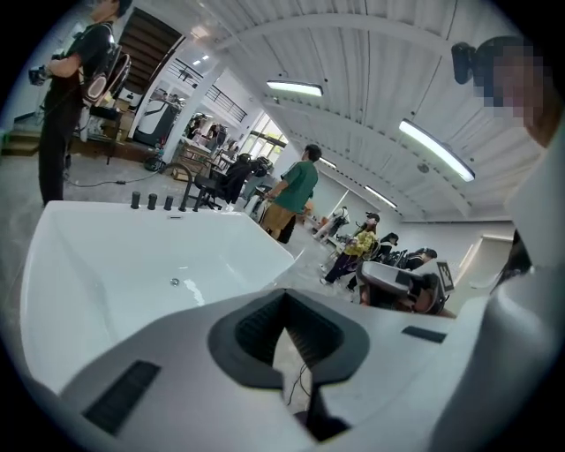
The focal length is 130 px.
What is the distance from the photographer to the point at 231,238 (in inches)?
47.99

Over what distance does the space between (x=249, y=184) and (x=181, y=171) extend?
1.634 m

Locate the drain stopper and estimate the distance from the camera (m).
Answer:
[176,281], 0.753 m

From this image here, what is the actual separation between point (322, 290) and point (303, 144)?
475.5cm

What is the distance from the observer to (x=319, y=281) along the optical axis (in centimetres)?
226.3

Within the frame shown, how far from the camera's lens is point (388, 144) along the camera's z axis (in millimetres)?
1841

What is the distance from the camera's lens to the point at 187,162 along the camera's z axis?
2371 mm

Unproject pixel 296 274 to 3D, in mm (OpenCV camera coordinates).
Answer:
(211, 792, 2065)

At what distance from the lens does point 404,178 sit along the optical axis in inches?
97.89

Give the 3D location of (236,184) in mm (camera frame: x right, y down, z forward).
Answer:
(-686, -598, 1856)

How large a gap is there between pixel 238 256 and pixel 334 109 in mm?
3033

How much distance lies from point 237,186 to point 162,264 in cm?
144.3

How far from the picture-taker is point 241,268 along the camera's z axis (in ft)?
3.833

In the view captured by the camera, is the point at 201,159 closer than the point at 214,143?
Yes

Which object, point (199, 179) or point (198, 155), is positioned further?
point (198, 155)

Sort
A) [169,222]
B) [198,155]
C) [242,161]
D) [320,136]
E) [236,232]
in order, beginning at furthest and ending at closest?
[320,136], [198,155], [242,161], [236,232], [169,222]

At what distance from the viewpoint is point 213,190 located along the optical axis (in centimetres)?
170.4

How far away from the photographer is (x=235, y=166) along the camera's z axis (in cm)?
197.8
